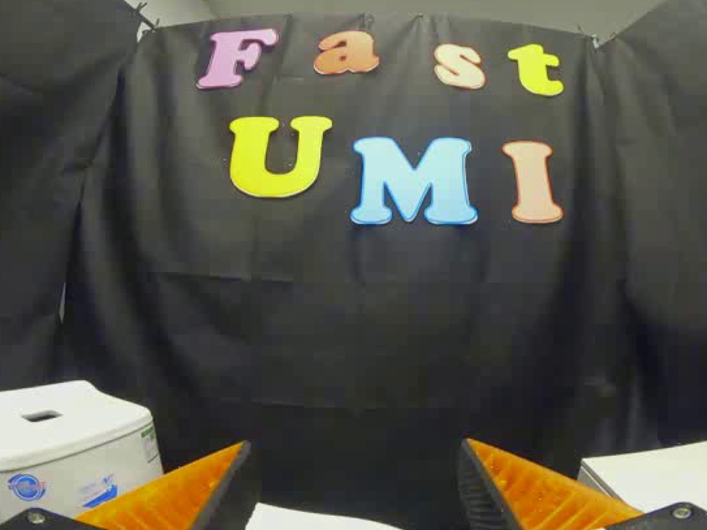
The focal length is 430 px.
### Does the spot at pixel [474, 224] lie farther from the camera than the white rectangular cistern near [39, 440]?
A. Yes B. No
A

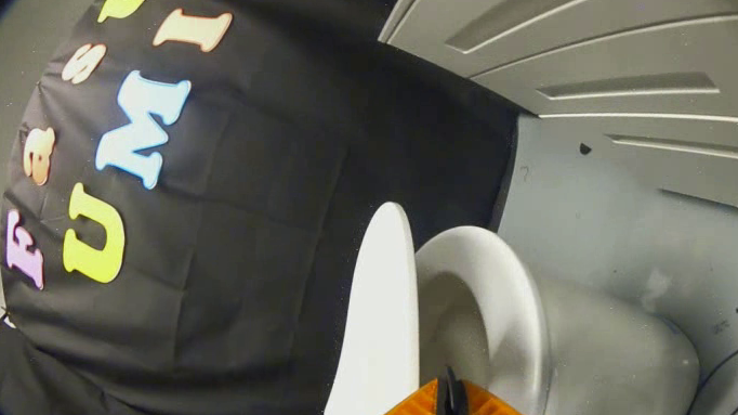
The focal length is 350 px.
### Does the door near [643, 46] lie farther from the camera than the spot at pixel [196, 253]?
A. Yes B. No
B

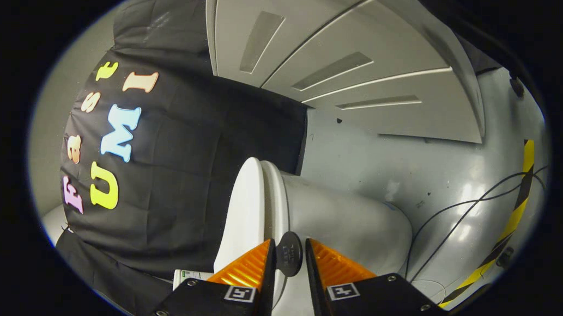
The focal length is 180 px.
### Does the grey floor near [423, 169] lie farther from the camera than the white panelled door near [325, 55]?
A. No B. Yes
B

